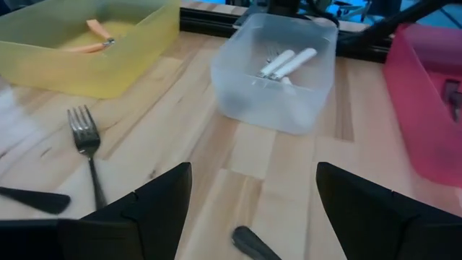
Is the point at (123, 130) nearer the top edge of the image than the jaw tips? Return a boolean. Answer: true
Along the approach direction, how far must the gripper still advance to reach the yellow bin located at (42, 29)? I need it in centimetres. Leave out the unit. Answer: 29.7
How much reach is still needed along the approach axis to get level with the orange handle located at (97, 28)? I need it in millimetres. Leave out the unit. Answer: 358
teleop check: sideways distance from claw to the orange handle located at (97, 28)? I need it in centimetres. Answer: left 25.7
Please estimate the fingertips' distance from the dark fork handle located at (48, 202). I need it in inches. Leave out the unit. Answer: 7.7
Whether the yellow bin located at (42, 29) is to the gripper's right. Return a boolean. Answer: false
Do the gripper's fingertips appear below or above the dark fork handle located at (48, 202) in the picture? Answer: above
